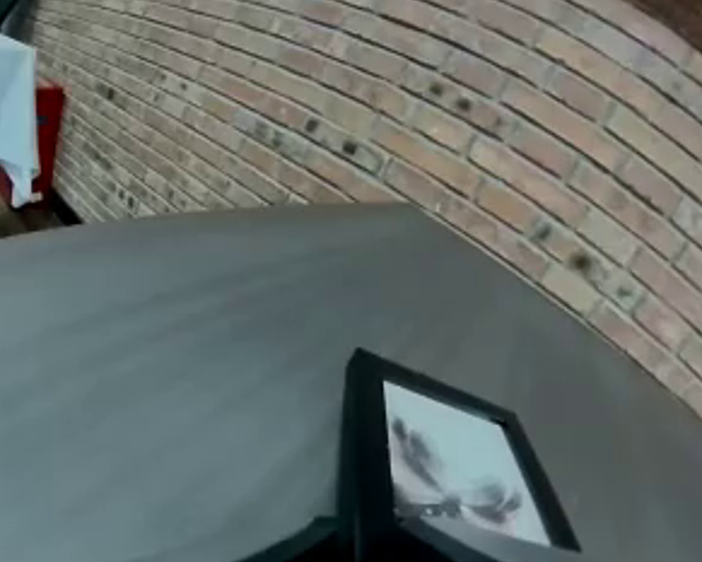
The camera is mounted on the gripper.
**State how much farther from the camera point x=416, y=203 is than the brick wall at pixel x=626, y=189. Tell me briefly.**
Around 18.4 centimetres deeper.

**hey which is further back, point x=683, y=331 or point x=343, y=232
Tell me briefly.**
Point x=683, y=331.

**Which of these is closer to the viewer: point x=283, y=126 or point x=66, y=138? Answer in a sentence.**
Point x=283, y=126 is nearer the lens.

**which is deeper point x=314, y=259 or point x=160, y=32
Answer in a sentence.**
Point x=160, y=32 is the farther one.

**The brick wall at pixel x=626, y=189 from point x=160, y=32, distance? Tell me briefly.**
Just about 129.7 centimetres.

